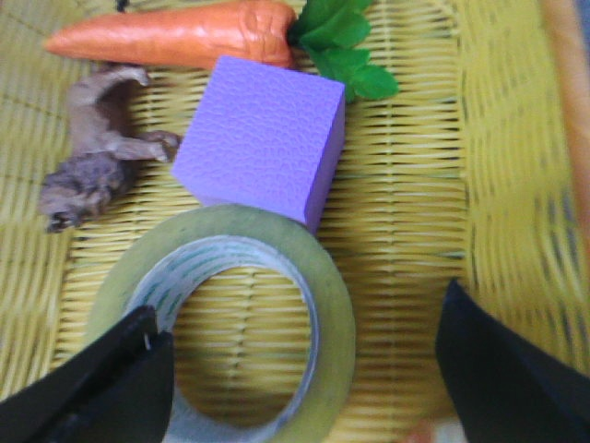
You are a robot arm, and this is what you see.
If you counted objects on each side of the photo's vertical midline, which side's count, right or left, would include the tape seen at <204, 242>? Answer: left
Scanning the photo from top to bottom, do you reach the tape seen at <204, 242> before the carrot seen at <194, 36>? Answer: no
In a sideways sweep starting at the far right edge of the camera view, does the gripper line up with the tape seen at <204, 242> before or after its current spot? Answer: after
